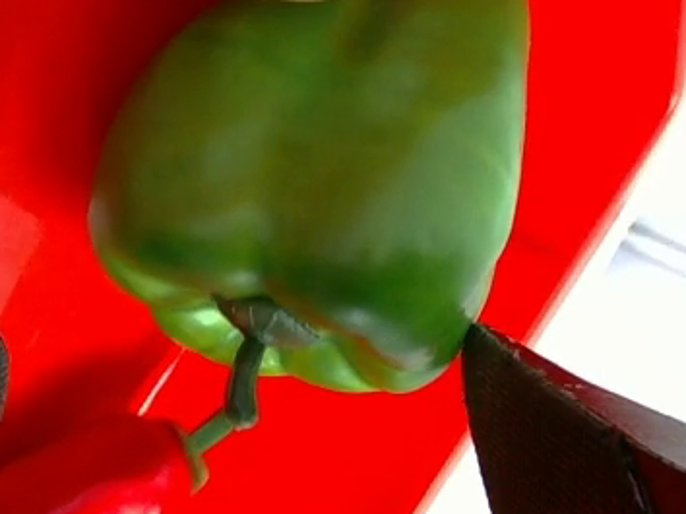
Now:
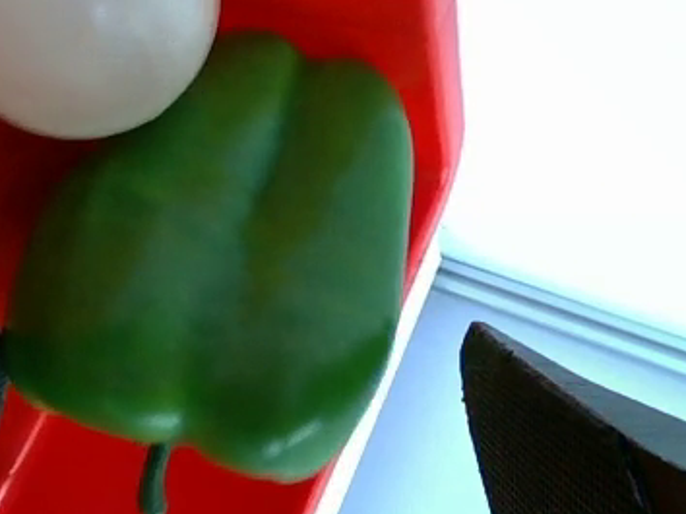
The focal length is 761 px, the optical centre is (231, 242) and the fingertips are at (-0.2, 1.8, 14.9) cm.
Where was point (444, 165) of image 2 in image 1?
[676, 88]
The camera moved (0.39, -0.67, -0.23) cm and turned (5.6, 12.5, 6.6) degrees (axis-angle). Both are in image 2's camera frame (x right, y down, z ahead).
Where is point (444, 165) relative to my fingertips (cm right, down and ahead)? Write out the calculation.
In image 1: (676, 88)
Lens distortion: small
Corrected for the turn = (676, 88) rotated by (-5.6, -12.5, -6.6) degrees = (457, 139)
Shift in y = 139 - 165 = -26 px
Pixels from centre = 139 - 242 = -103 px
Depth = (focal length * move down - pixels from centre * move ahead) / shift = (761 * (-0.67) - (-103) * (-0.23)) / (-26) = (-509.87 - 23.69) / (-26) = -533.56 / (-26) = 20.5 cm
Right of the camera = (x - centre x) * depth / focal length = (444 - 231) * 20.5 / 761 = 5.7 cm
Down from the camera = (y - centre y) * depth / focal length = (165 - 242) * 20.5 / 761 = -2.1 cm
Offset = (right, down, depth) - fingertips = (5.7, -2.1, 20.5) - (-0.2, 1.8, 14.9) = (5.9, -3.9, 5.6) cm
Would closing now pinch that exact spot? no
